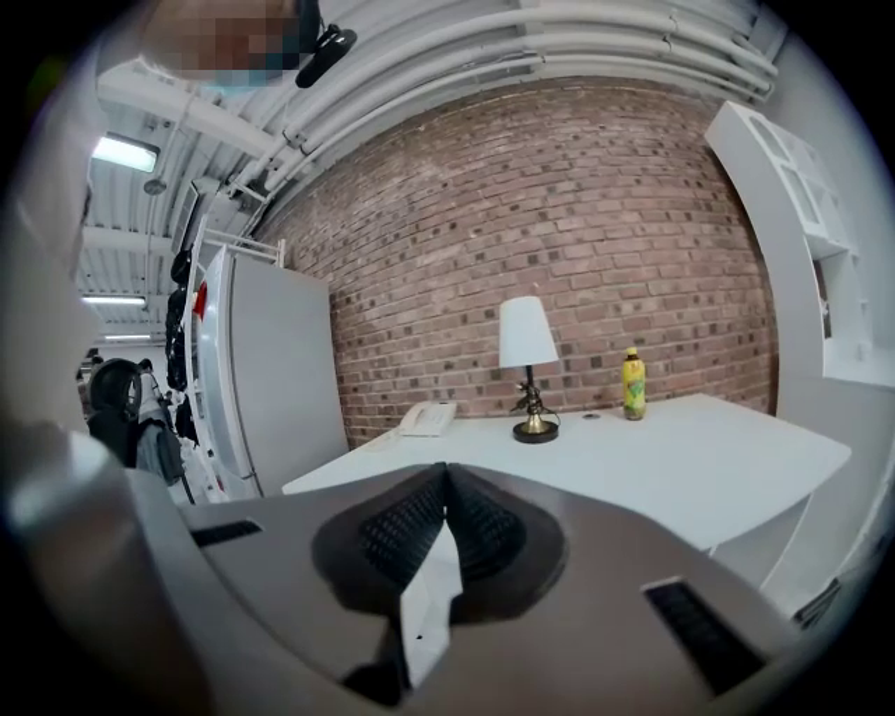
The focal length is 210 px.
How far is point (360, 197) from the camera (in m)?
0.999
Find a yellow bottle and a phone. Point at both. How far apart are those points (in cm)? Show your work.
Yellow bottle: at (632, 369), depth ≈ 48.4 cm
Phone: at (427, 418), depth ≈ 75.6 cm
Offset in the image plane ≈ 62.8 cm
Depth offset = 75.6 − 48.4 = 27.2 cm
Total distance = √(offset in the image plane² + depth offset²) = √(62.8² + 27.2²) = 68.4 cm
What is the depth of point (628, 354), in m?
0.502
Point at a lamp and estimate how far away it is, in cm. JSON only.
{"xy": [526, 341], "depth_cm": 50.2}
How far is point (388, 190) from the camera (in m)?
0.931
